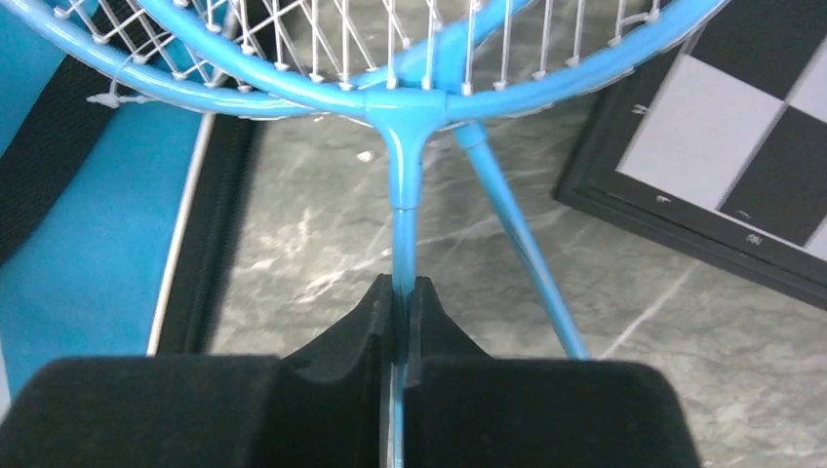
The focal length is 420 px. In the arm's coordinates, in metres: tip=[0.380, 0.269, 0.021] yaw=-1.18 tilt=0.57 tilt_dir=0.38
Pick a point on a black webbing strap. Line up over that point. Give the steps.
Black webbing strap: pixel (61, 129)
Spot straight below the gripper: (405, 274)
Offset right in the picture ≈ -0.103 m
Offset up in the picture ≈ 0.053 m
Picture right, in the arm's axes = (cos(yaw), sin(yaw)) = (cos(-1.18), sin(-1.18)) = (0.381, -0.925)
Picture up, in the arm's axes = (-sin(yaw), cos(yaw)) = (0.925, 0.381)
Move = offset right × picture right + offset up × picture up = -0.103 × (0.381, -0.925) + 0.053 × (0.925, 0.381) = (0.010, 0.115) m
New position = tip + move = (0.380, 0.269) + (0.010, 0.115) = (0.390, 0.384) m
Distance to move = √(0.010² + 0.115²) = 0.115 m
Lined up before the move (within 0.02 m)? 0.115 ≥ 0.02, so no
